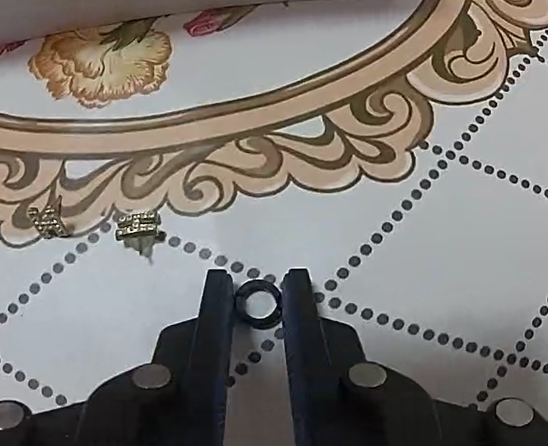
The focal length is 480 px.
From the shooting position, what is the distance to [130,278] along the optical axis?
13.3 cm

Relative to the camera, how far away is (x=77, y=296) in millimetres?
131

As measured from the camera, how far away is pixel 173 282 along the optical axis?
0.133 meters

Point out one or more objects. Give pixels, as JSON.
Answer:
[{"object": "dark ring", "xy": [258, 301]}]

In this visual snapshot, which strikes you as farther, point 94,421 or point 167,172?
point 167,172

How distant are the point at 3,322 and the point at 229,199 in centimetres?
7.9

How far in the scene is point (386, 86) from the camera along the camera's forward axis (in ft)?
0.505

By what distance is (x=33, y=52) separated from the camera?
0.154 m

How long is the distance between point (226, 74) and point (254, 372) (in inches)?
3.71

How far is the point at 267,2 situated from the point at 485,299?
0.126 metres

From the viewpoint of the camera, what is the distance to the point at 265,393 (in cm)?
12.5

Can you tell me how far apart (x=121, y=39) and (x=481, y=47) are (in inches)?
5.29

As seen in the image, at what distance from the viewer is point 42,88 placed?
15.0cm

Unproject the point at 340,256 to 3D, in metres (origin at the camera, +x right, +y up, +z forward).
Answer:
(0.019, -0.010, 0.137)

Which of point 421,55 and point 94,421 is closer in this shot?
point 94,421

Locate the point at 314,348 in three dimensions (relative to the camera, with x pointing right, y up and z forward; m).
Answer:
(0.008, -0.026, 0.096)

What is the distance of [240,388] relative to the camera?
12.5 cm

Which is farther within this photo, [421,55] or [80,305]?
[421,55]
